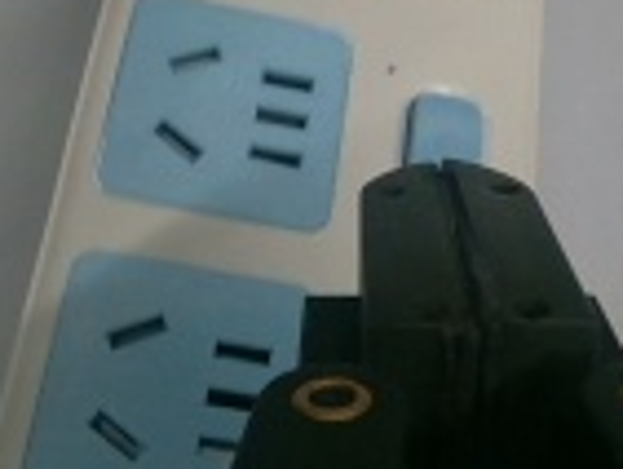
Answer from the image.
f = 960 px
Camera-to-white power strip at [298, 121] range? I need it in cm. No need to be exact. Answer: ~14 centimeters
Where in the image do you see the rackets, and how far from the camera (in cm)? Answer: not in this picture
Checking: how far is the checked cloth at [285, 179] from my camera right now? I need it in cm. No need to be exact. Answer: not found
